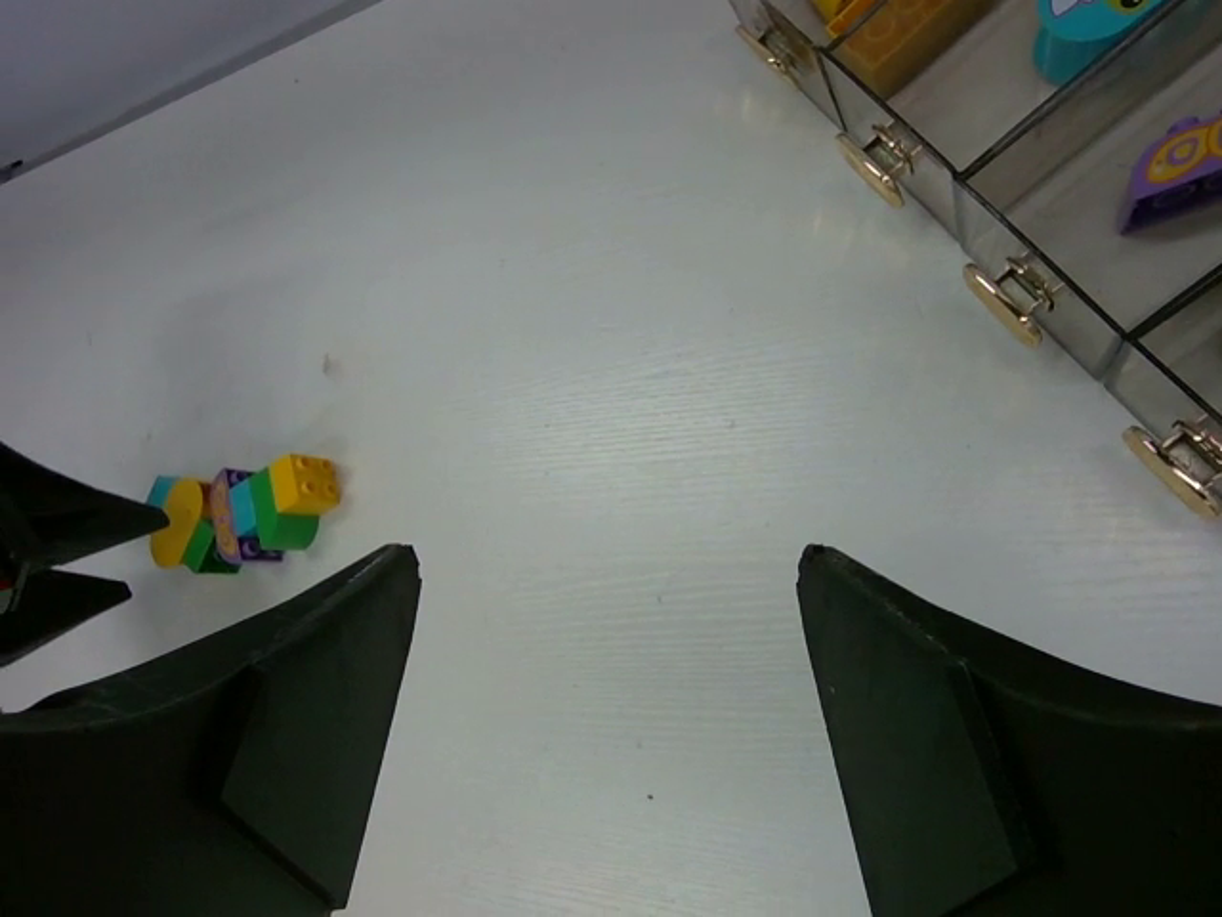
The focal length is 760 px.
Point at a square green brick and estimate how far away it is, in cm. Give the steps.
Pixel: (281, 533)
Edge pixels: (254, 500), (307, 547)
Span in pixels = √((307 − 254)² + (547 − 500)²) = 71 px
True span ≈ 4.2 cm
Depth = focal length × true span / span in pixels = 760 × 4.2 / 71 = 45.0 cm
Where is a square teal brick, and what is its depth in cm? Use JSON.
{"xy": [239, 495], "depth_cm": 46.3}
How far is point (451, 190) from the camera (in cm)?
46.0
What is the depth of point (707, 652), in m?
0.34
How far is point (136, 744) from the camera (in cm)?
6.3
